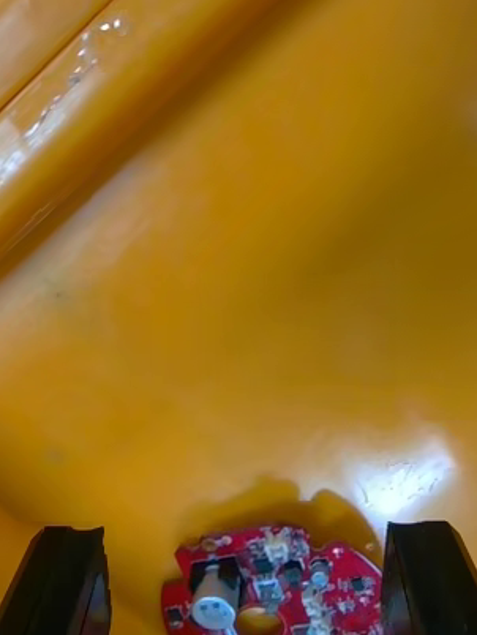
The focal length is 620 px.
Give me the range from the camera to the board near x=277, y=632. Use a full sentence. The distance from the camera to the board near x=277, y=632 is 255 mm.
Straight-line distance, the spot at pixel x=67, y=285 to the board near x=277, y=632? Use a full sentence. The board near x=277, y=632 lies at a distance from the spot at pixel x=67, y=285 of about 159 mm.
Which is nearer to the camera, would you say: the spot at pixel x=67, y=285 or the spot at pixel x=147, y=24? Use a full sentence. Comparing the spot at pixel x=67, y=285 and the spot at pixel x=147, y=24, the smaller distance from the camera belongs to the spot at pixel x=147, y=24.
What is the distance between the camera and the spot at pixel x=76, y=93? Use a full sentence. The distance between the lens and the spot at pixel x=76, y=93 is 122 mm.
What's the range from the camera to the spot at pixel x=431, y=82? Use a full sentence. Along the camera's viewing axis, the spot at pixel x=431, y=82 is 183 mm out.
